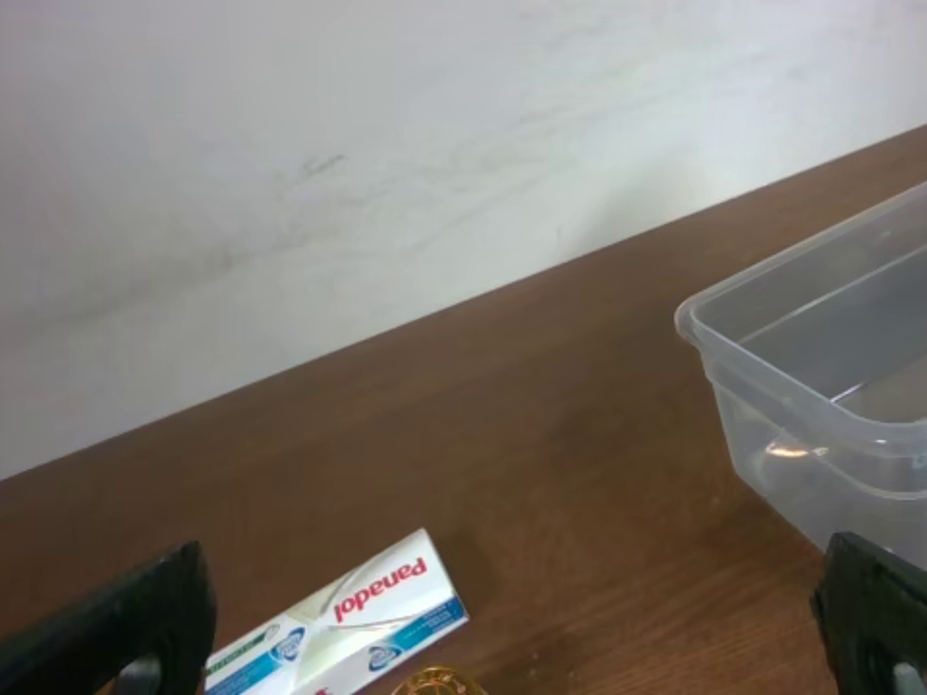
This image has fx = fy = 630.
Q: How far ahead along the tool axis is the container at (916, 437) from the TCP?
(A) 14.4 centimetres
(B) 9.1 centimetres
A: (B)
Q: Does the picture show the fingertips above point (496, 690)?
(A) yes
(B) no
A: (A)
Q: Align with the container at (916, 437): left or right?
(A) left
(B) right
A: (B)
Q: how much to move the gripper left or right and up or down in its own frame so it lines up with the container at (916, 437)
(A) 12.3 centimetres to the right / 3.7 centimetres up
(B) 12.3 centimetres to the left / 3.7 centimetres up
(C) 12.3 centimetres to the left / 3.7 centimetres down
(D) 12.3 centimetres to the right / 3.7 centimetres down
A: (D)
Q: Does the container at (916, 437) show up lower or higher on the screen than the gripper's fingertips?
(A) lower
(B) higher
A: (B)
